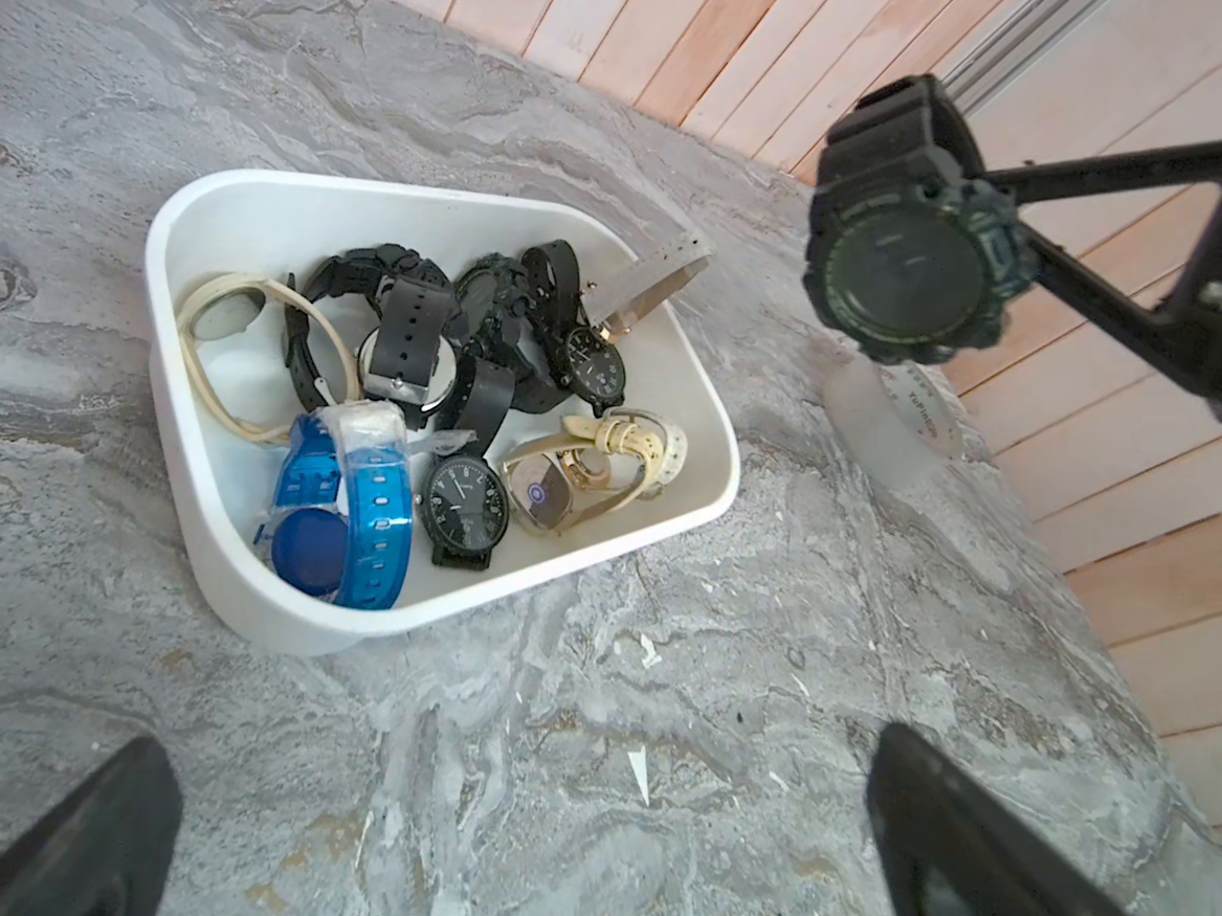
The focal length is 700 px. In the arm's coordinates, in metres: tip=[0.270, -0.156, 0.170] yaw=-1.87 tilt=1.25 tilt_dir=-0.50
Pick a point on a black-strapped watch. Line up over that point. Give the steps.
Black-strapped watch: pixel (584, 362)
Spot straight below the gripper: (230, 899)
Gap right in the image ≈ 0.104 m
Gap up in the image ≈ 0.201 m
Image right, in the arm's axes = (cos(yaw), sin(yaw)) = (cos(-1.87), sin(-1.87)) = (-0.295, -0.956)
Image up, in the arm's axes = (-sin(yaw), cos(yaw)) = (0.956, -0.295)
Move = gap right × image right + gap up × image up = 0.104 × (-0.295, -0.956) + 0.201 × (0.956, -0.295) = (0.161, -0.159) m
Target = tip + move = (0.270, -0.156) + (0.161, -0.159) = (0.431, -0.315) m
Distance to move = √(0.161² + (-0.159)²) = 0.226 m
Lined up before moving (within 0.02 m)? 0.226 ≥ 0.02, so no
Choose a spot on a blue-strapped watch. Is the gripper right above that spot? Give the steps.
Blue-strapped watch: pixel (361, 554)
Spot straight below the gripper: (230, 899)
Gap right in the image ≈ 0.001 m
Gap up in the image ≈ 0.068 m
Image right, in the arm's axes = (cos(yaw), sin(yaw)) = (cos(-1.87), sin(-1.87)) = (-0.295, -0.956)
Image up, in the arm's axes = (-sin(yaw), cos(yaw)) = (0.956, -0.295)
Move = gap right × image right + gap up × image up = 0.001 × (-0.295, -0.956) + 0.068 × (0.956, -0.295) = (0.065, -0.021) m
Target = tip + move = (0.270, -0.156) + (0.065, -0.021) = (0.335, -0.177) m
Distance to move = √(0.065² + (-0.021)²) = 0.068 m
Lined up (within 0.02 m)? 0.068 ≥ 0.02, so no
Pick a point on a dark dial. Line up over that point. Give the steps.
Dark dial: pixel (466, 493)
Spot straight below the gripper: (230, 899)
Gap right in the image ≈ 0.057 m
Gap up in the image ≈ 0.131 m
Image right, in the arm's axes = (cos(yaw), sin(yaw)) = (cos(-1.87), sin(-1.87)) = (-0.295, -0.956)
Image up, in the arm's axes = (-sin(yaw), cos(yaw)) = (0.956, -0.295)
Move = gap right × image right + gap up × image up = 0.057 × (-0.295, -0.956) + 0.131 × (0.956, -0.295) = (0.108, -0.093) m
Target = tip + move = (0.270, -0.156) + (0.108, -0.093) = (0.378, -0.249) m
Distance to move = √(0.108² + (-0.093)²) = 0.143 m
Lined up before moving (within 0.02 m)? 0.143 ≥ 0.02, so no
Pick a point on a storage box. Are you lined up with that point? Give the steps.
Storage box: pixel (257, 219)
Spot straight below the gripper: (230, 899)
Gap right in the image ≈ -0.054 m (measured in the arm's xy plane; from this camera angle, the point appears right of the landing spot)
Gap up in the image ≈ 0.185 m
Image right, in the arm's axes = (cos(yaw), sin(yaw)) = (cos(-1.87), sin(-1.87)) = (-0.295, -0.956)
Image up, in the arm's axes = (-sin(yaw), cos(yaw)) = (0.956, -0.295)
Move = gap right × image right + gap up × image up = -0.054 × (-0.295, -0.956) + 0.185 × (0.956, -0.295) = (0.193, -0.003) m
Target = tip + move = (0.270, -0.156) + (0.193, -0.003) = (0.463, -0.159) m
Distance to move = √(0.193² + (-0.003)²) = 0.193 m
Lined up (within 0.02 m)? 0.193 ≥ 0.02, so no
